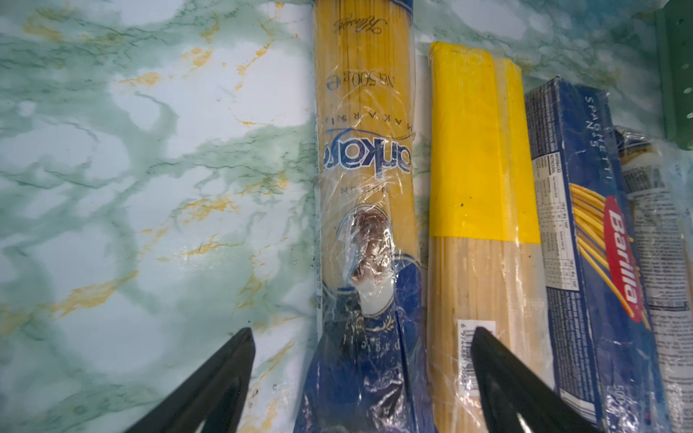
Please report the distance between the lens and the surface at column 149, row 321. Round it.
5 in.
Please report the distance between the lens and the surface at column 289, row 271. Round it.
6 in.
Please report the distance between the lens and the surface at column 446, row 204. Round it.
7 in.
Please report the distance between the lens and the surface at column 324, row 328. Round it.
5 in.
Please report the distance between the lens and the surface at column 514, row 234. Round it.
7 in.
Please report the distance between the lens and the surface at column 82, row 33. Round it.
6 in.
